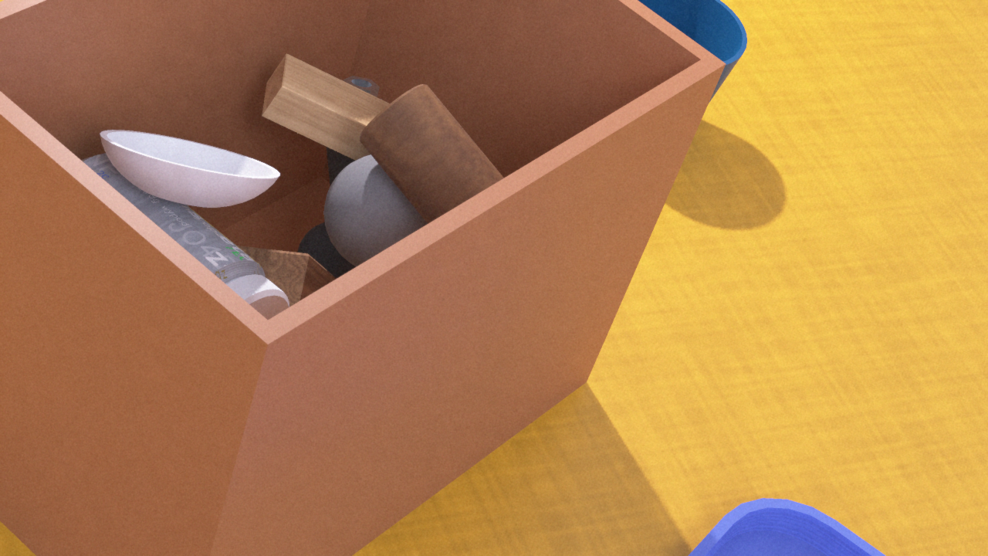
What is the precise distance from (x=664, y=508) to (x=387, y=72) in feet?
0.878

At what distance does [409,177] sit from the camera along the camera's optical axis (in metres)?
0.915

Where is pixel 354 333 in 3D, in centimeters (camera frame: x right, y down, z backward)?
(-5.4, 2.2, -79.0)

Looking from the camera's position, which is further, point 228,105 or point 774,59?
point 774,59

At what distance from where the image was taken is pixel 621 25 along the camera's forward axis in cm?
95.1

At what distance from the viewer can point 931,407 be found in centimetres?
113.8

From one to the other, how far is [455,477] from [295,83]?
209mm

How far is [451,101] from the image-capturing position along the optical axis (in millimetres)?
1044

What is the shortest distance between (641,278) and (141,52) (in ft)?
1.154

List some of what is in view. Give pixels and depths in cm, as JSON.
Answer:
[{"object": "bowl", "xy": [185, 177], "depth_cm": 85.1}]

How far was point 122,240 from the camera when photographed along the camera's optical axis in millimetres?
764

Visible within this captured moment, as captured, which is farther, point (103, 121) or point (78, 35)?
point (103, 121)

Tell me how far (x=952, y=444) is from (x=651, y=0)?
0.323m

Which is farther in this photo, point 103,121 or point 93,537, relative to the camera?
point 103,121

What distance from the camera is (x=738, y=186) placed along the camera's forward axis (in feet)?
4.046

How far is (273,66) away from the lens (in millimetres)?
1017

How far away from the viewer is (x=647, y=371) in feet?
3.601

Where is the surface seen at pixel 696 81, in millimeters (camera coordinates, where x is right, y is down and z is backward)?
(91, -88, -917)
